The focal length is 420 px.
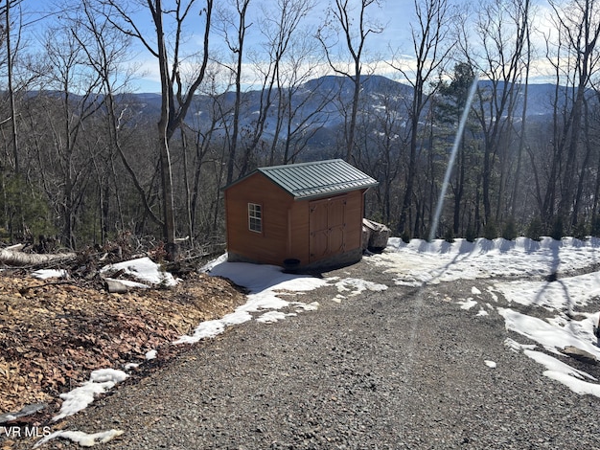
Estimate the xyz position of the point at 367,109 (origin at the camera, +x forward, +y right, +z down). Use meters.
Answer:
(25.82, 4.18, -7.15)

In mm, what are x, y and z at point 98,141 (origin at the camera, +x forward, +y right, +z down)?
(21614, -10433, -4339)

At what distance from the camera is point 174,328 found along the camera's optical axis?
6.13 meters

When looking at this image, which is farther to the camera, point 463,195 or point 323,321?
point 463,195

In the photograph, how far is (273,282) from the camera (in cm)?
928

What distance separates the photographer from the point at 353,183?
37.9 ft

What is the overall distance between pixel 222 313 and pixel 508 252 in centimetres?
1081

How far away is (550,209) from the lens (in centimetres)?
2353

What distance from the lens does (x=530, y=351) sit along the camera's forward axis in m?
6.56

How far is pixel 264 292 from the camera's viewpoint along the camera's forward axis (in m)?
8.61

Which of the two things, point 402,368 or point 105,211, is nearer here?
point 402,368

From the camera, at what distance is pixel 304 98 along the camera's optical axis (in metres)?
22.5

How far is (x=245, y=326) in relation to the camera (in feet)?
21.2

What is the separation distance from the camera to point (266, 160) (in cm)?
2753

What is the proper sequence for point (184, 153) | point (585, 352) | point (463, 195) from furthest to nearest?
point (463, 195) → point (184, 153) → point (585, 352)

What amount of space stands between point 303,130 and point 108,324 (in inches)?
738

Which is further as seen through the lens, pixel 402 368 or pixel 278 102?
pixel 278 102

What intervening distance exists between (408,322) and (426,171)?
23.3 meters

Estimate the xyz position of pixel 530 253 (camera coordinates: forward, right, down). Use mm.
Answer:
(13885, 7668, 940)

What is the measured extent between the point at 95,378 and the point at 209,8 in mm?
11276

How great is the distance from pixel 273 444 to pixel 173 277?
514 centimetres

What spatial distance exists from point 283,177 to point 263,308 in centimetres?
403

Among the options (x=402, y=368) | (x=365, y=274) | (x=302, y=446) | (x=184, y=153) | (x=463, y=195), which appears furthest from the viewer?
(x=463, y=195)
